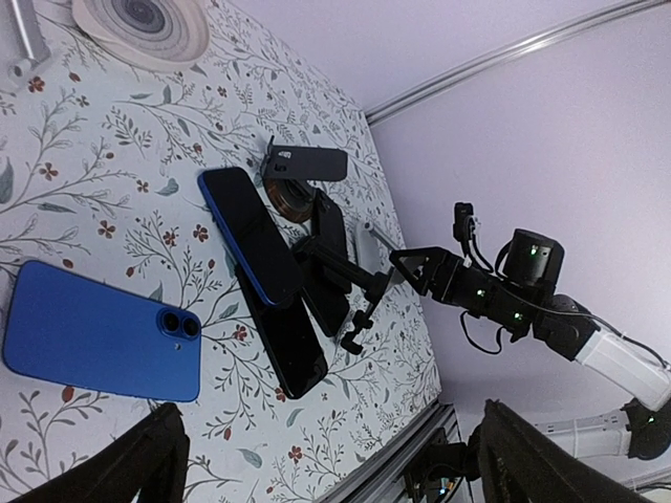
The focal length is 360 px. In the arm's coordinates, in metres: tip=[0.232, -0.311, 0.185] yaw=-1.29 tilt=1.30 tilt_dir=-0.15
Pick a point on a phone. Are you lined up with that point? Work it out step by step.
Phone: at (80, 332)
Where the gripper would land, going straight down: (98, 421)
Error right in the picture ≈ -0.028 m
Error up in the picture ≈ 0.051 m
Picture right, in the arm's axes = (cos(yaw), sin(yaw)) = (cos(-1.29), sin(-1.29)) = (0.277, -0.961)
Picture up, in the arm's axes = (-sin(yaw), cos(yaw)) = (0.961, 0.277)
Move = error right * picture right + error up * picture up = -0.028 * (0.277, -0.961) + 0.051 * (0.961, 0.277) = (0.041, 0.041) m
New position = tip + move = (0.232, -0.311) + (0.041, 0.041) = (0.273, -0.270) m
Length of the move = sqrt(0.041^2 + 0.041^2) = 0.058 m
Lined up (within 0.02 m)? 0.058 >= 0.02, so no
